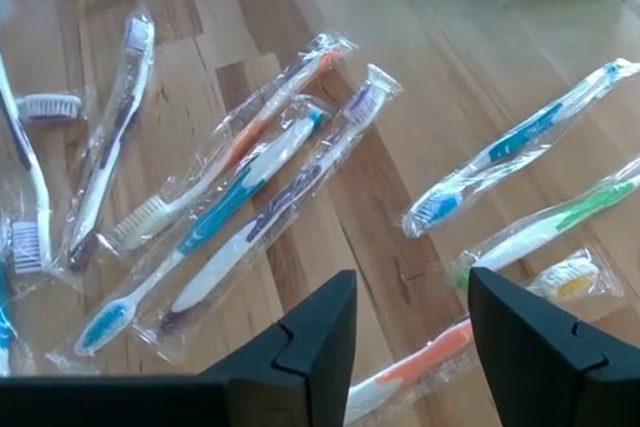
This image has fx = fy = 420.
would 4 cm of forward travel leave the gripper short of the orange-handled wrapped brush @ x=409, y=359
A. No
B. Yes
B
